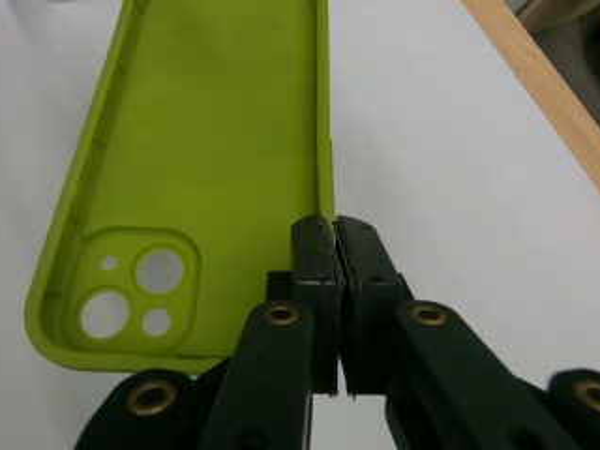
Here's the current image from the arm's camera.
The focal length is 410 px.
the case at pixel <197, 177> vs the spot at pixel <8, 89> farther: The spot at pixel <8, 89>.
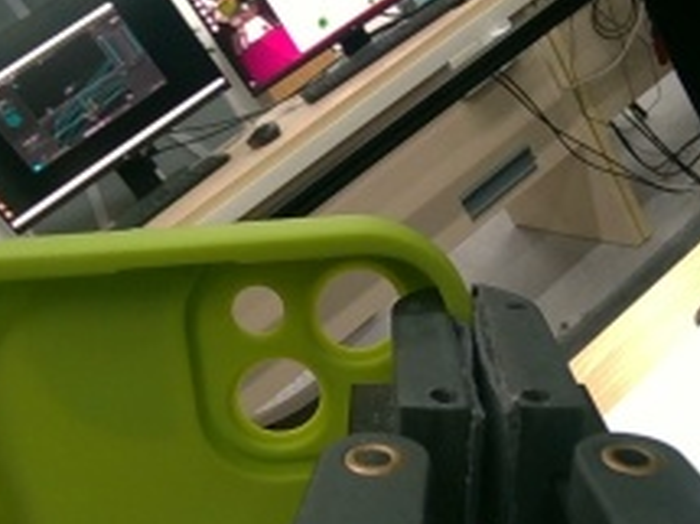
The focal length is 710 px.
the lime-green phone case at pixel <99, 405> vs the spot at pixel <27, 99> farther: The spot at pixel <27, 99>.
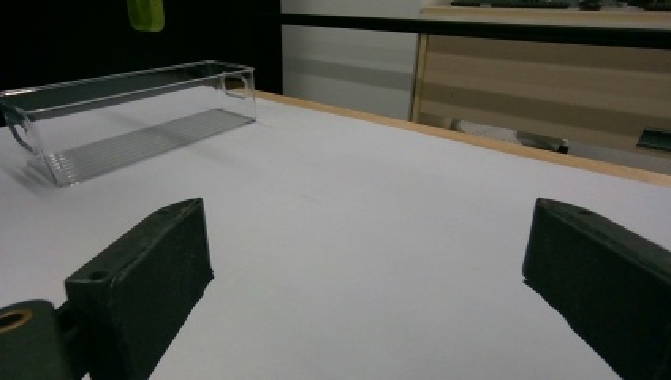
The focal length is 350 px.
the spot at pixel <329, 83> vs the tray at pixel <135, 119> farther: The spot at pixel <329, 83>.
